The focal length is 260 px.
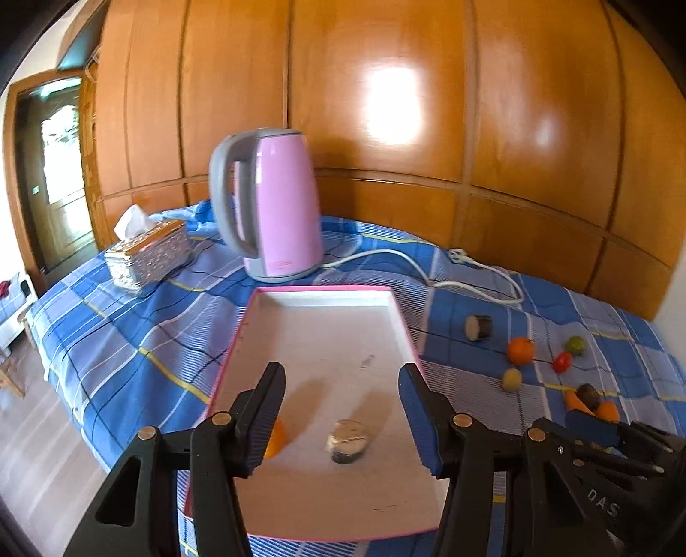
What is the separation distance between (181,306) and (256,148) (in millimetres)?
265

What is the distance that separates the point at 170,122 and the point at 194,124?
0.379 feet

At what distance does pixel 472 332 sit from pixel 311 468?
252mm

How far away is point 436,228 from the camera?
1.667 ft

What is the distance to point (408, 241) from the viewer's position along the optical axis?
0.517 metres

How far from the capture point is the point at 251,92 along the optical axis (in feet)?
1.487

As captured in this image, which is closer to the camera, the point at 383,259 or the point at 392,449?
the point at 392,449

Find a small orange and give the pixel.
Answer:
(277, 437)

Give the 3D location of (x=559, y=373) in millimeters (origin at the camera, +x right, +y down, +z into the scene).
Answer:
(296, 102, 253)

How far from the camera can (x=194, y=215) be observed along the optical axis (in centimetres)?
64.8

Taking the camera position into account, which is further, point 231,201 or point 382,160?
point 382,160

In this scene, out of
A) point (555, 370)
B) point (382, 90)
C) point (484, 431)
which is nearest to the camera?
point (484, 431)

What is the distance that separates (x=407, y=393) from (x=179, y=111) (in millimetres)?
871

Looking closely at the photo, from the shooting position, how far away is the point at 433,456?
63 mm

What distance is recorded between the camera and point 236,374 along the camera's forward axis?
24.2 centimetres

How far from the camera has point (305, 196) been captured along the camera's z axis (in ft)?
1.225

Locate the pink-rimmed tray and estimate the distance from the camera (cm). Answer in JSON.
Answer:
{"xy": [402, 330], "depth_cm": 28.4}

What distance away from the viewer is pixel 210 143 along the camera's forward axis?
552mm

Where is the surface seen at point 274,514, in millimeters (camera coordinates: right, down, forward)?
(-48, 157, 140)
